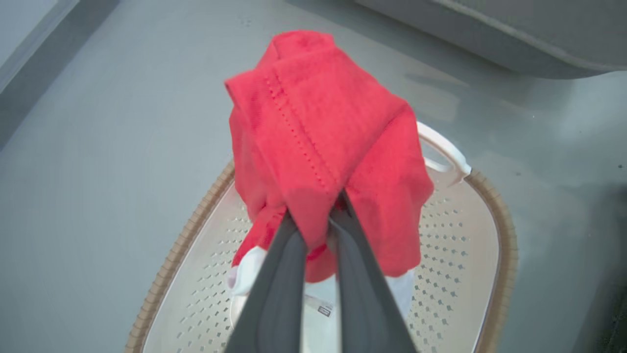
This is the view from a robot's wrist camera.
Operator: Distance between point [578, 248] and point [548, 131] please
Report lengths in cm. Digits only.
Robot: 15.2
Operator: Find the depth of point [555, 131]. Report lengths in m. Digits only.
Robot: 0.309
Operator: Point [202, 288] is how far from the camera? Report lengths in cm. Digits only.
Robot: 21.0
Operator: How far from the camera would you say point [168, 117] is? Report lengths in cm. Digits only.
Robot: 35.7
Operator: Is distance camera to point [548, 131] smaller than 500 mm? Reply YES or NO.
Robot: YES
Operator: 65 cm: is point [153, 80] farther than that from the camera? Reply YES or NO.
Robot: NO
